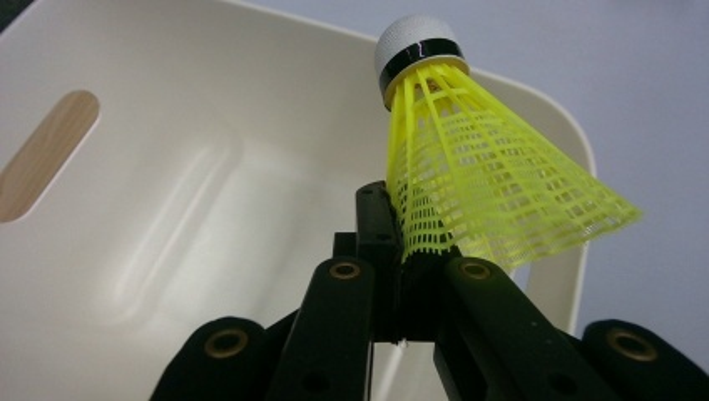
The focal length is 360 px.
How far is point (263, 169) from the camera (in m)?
0.295
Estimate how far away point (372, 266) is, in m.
0.075
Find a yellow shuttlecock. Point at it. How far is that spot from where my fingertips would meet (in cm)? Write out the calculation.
Where the fingertips would meet: at (385, 224), depth ≈ 11.4 cm
Yellow shuttlecock: at (459, 206), depth ≈ 8.4 cm
Forward = object depth - fingertip depth = 8.4 - 11.4 = -3.0 cm
Right of the fingertips ≈ 1.5 cm
Down from the fingertips ≈ -0.6 cm
Straight-line distance = √(forward² + right² + down²) = √((-3.0)² + 1.5² + (-0.6)²) = 3.4 cm
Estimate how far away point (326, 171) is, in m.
0.290
